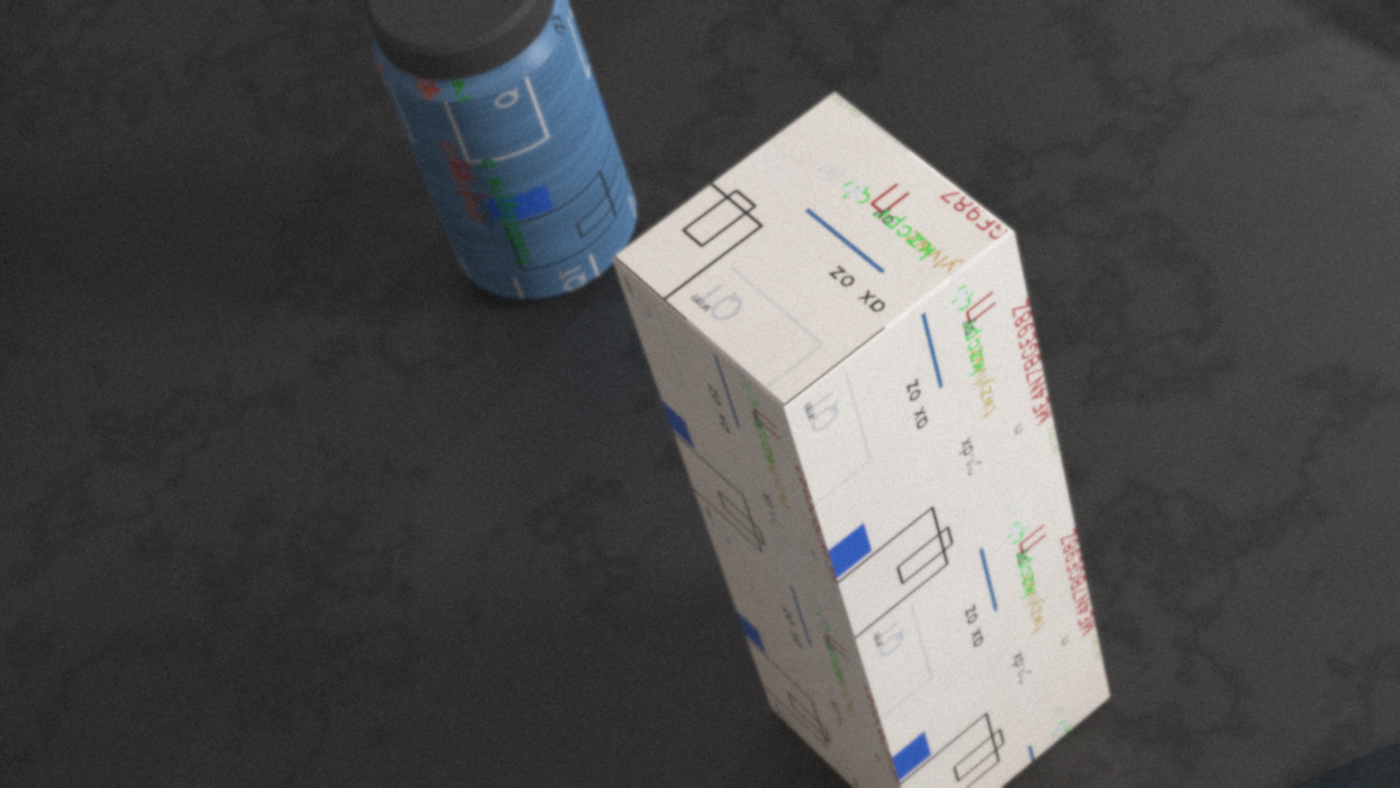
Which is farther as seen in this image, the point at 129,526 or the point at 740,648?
the point at 129,526

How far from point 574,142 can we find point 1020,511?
9.35 inches

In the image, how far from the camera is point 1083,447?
1.004 m

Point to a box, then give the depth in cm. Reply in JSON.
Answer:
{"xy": [873, 454], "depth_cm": 80.4}

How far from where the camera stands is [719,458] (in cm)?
84.4

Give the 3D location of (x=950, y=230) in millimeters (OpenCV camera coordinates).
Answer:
(59, -39, 792)

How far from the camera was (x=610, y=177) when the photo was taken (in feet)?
3.483

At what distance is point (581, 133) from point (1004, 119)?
14.6cm

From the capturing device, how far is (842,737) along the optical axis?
0.922 meters

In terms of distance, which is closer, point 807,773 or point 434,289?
point 807,773

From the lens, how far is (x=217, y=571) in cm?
104.3

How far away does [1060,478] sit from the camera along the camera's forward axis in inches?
34.05

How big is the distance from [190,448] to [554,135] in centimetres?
16.1

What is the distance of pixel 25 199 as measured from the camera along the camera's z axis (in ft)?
3.807

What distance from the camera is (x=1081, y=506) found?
0.991 meters

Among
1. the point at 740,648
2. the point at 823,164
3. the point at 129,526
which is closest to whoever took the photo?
the point at 823,164

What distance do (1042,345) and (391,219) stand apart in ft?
0.755

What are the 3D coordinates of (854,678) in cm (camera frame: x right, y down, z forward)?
(4.0, 7.4, 87.1)
